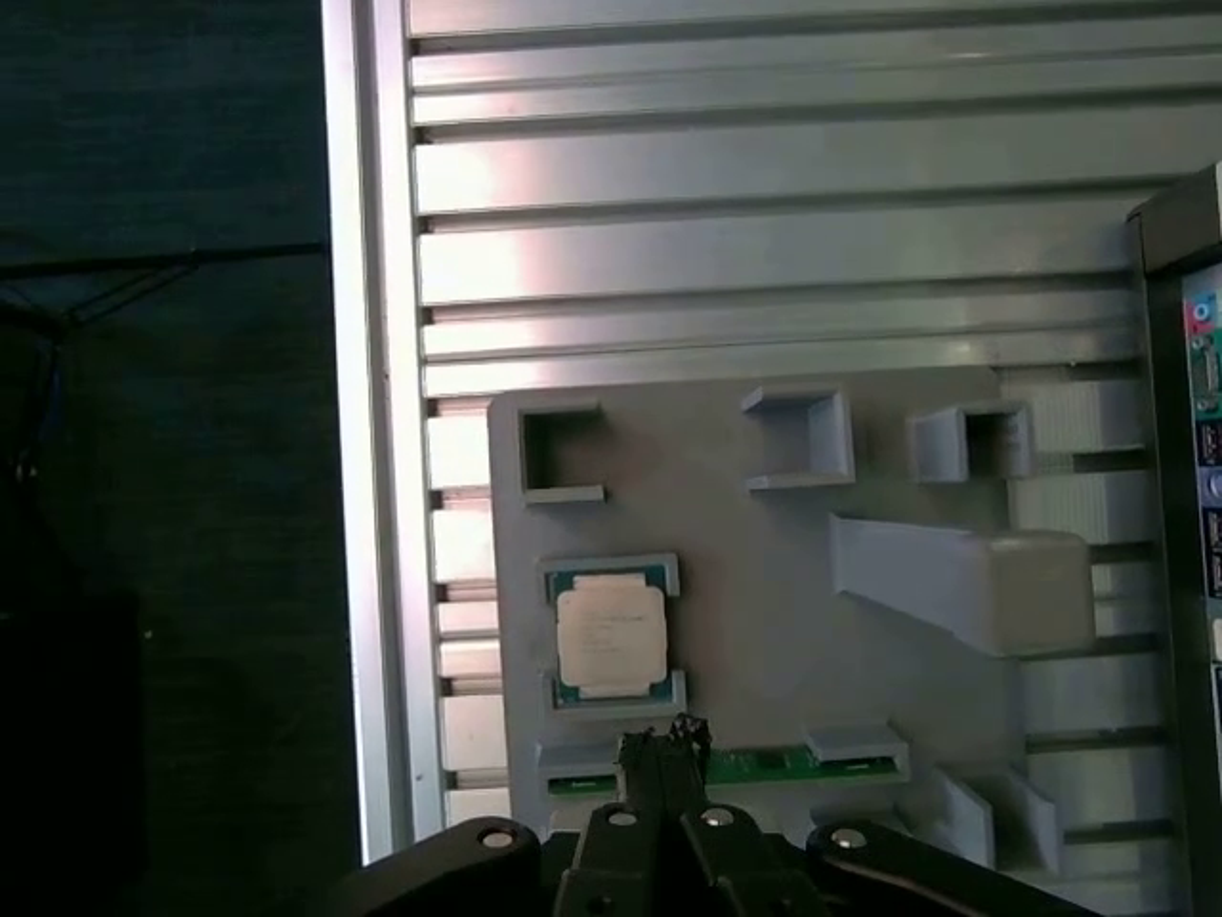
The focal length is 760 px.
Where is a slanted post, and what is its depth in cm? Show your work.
Position in the image: (967, 574)
Endpoints: (957, 638), (964, 531)
Size in pixels = sqrt((964 - 957)**2 + (638 - 531)**2) = 107 px
True size ~ 2.7 cm
Distance = focal length * true size / size in pixels = 760 * 2.7 / 107 = 19.2 cm
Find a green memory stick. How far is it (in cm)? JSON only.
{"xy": [762, 767], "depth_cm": 30.0}
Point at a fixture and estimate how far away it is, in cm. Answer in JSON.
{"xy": [745, 631], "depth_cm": 31.7}
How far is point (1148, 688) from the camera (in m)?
0.323
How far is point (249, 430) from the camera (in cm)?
115.5
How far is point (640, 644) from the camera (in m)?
0.301
